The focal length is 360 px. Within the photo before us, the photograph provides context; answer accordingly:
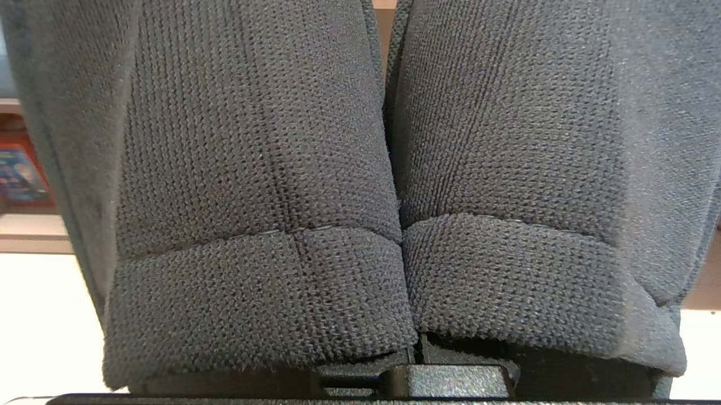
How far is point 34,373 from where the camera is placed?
72.2 cm

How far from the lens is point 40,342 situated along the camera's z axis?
770 mm

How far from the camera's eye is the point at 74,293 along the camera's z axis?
85.8cm

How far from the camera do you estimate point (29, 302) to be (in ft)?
2.752

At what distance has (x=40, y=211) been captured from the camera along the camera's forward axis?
0.958m

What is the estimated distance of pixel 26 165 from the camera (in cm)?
89.0

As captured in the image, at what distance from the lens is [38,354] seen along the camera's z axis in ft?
2.464
